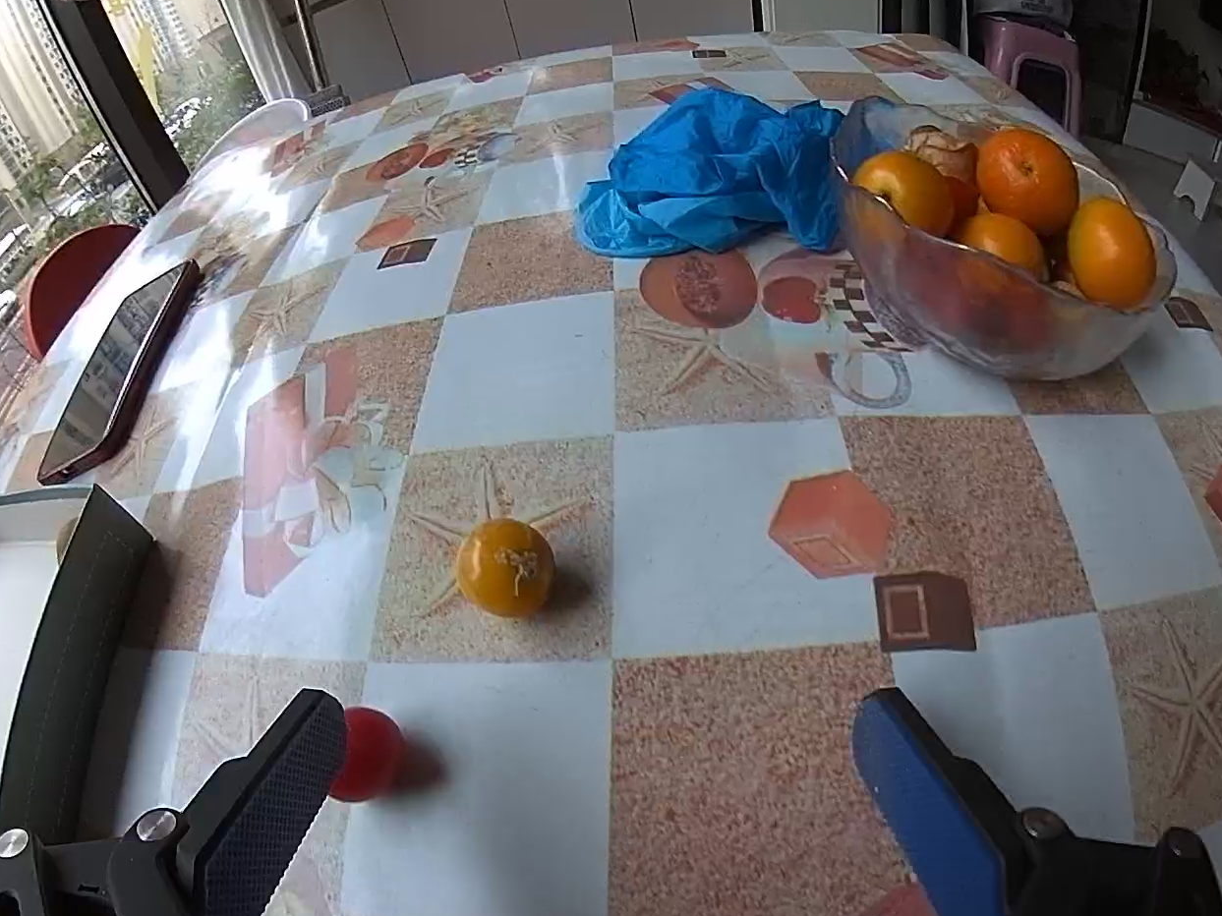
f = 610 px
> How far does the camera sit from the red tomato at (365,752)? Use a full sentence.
The camera's distance to the red tomato at (365,752) comes out to 11.8 centimetres.
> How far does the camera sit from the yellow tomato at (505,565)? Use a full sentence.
The camera's distance to the yellow tomato at (505,565) comes out to 13.2 centimetres.
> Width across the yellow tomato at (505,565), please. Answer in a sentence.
The real width of the yellow tomato at (505,565) is roughly 2.3 centimetres.
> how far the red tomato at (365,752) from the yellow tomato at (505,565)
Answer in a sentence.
Measured point to point, the red tomato at (365,752) and the yellow tomato at (505,565) are 5.2 centimetres apart.
